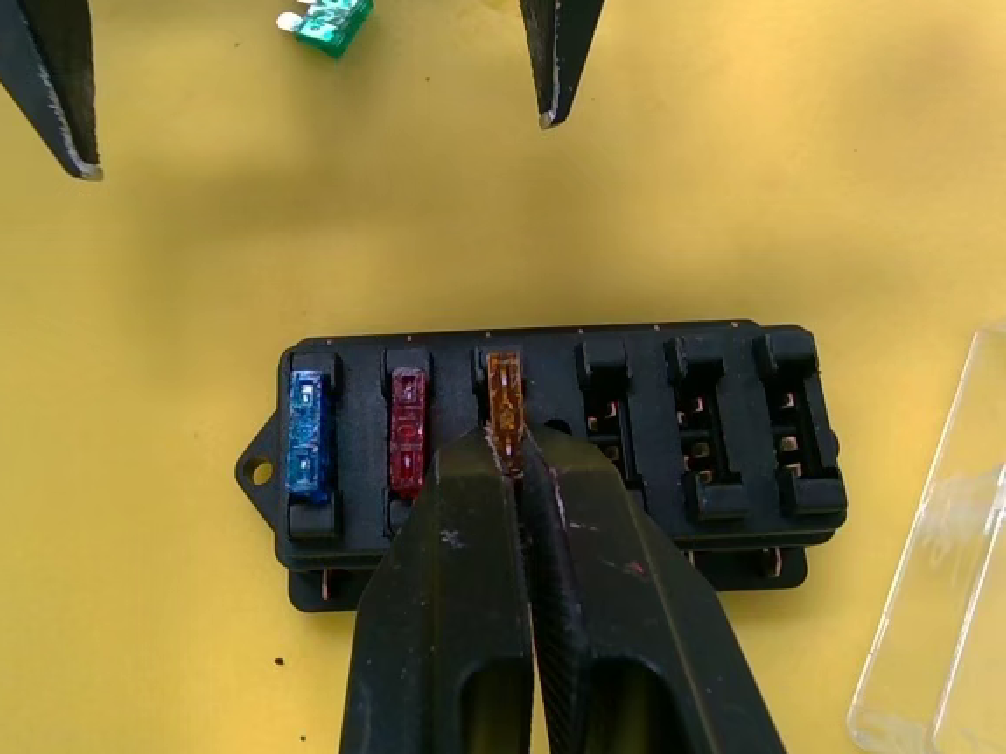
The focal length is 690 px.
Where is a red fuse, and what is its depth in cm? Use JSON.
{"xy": [406, 434], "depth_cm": 11.0}
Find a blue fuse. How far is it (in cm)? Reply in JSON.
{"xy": [310, 434], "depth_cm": 10.8}
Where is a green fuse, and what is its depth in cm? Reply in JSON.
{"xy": [328, 16], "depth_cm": 15.8}
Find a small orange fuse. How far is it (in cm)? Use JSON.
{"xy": [499, 392], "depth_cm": 10.9}
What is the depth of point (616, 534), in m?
0.068
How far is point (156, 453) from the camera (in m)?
0.134
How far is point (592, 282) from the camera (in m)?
0.146
